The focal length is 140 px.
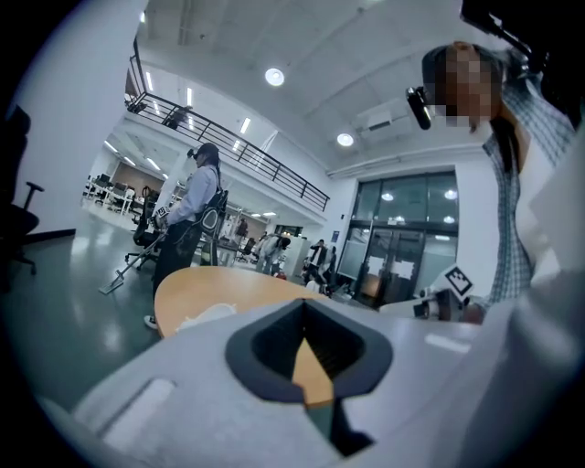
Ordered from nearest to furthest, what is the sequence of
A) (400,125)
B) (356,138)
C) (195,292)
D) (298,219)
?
(195,292)
(400,125)
(356,138)
(298,219)

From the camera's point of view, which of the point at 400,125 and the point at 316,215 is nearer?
the point at 400,125

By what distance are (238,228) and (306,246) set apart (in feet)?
7.222

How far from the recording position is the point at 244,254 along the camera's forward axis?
4.742 meters

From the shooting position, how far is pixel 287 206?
13.303ft

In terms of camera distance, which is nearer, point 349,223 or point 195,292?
point 195,292

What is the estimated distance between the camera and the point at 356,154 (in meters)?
4.361

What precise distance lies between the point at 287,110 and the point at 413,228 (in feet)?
16.590

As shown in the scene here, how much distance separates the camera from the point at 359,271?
3.749m

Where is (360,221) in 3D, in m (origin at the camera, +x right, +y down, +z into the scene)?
(2.048, -0.379, 4.117)

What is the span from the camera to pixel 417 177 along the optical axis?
9.956ft

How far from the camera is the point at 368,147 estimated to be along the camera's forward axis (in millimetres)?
3649

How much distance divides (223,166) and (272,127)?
7.708 feet

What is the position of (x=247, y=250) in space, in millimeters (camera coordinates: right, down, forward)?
(-1756, 627, 4800)

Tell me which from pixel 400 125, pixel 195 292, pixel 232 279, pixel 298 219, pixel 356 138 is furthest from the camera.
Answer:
pixel 298 219

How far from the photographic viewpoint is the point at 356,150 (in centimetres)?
420.7

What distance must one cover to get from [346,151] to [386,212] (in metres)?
2.651

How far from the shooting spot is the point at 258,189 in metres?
3.498

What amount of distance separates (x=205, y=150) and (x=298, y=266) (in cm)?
392.7

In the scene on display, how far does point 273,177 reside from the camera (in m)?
3.800

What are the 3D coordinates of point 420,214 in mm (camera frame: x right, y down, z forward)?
(3251, -502, 2843)

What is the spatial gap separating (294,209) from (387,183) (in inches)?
120.62

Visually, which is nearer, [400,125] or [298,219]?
[400,125]
